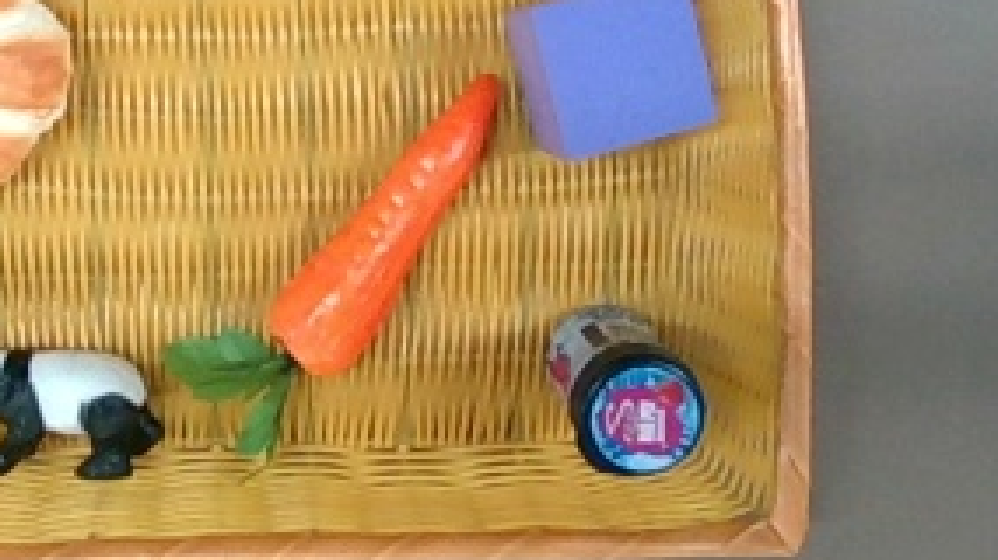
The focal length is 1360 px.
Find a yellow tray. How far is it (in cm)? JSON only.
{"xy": [278, 8], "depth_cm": 57.3}
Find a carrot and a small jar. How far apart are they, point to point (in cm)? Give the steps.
Carrot: at (341, 299), depth ≈ 54.6 cm
Small jar: at (635, 397), depth ≈ 50.1 cm
Offset across the image ≈ 11.2 cm
Depth offset = 54.6 − 50.1 = 4.5 cm
Distance = √(offset across the image² + depth offset²) = √(11.2² + 4.5²) = 12.1 cm
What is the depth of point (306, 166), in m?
0.579
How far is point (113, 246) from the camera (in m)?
0.581
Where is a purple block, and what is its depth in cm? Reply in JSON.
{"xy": [611, 61], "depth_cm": 51.2}
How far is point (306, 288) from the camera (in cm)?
54.9
